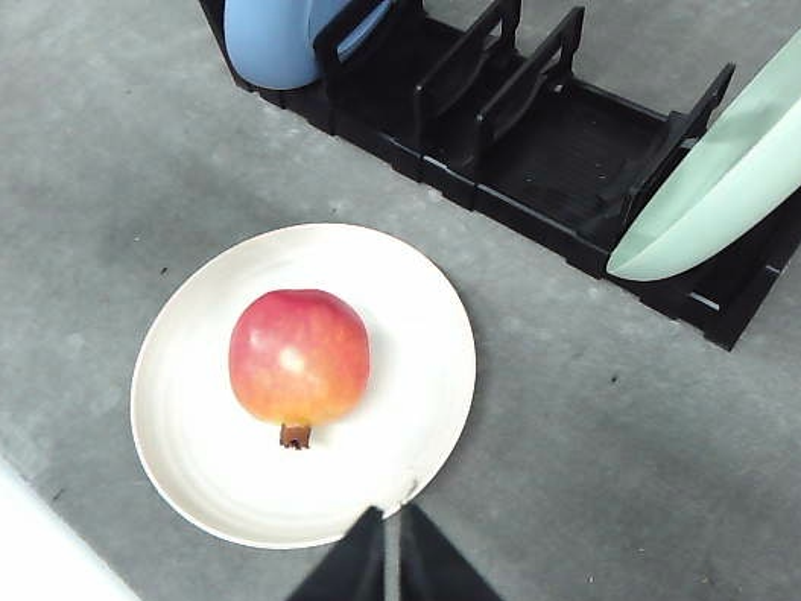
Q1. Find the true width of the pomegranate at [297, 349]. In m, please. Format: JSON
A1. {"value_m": 0.079}

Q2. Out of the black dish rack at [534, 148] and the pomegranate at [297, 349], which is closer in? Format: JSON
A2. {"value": "pomegranate"}

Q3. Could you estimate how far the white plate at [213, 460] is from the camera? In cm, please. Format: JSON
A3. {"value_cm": 40.0}

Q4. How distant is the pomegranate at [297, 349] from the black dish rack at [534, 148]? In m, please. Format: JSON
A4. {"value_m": 0.222}

